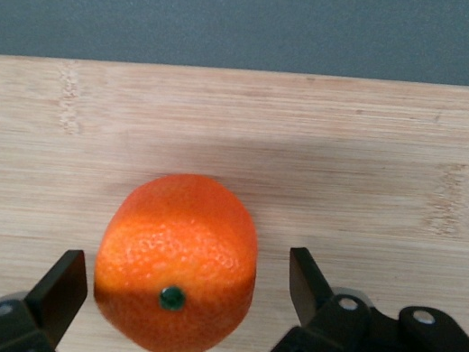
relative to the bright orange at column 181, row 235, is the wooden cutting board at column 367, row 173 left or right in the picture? right
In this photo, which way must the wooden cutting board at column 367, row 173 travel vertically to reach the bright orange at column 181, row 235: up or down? down
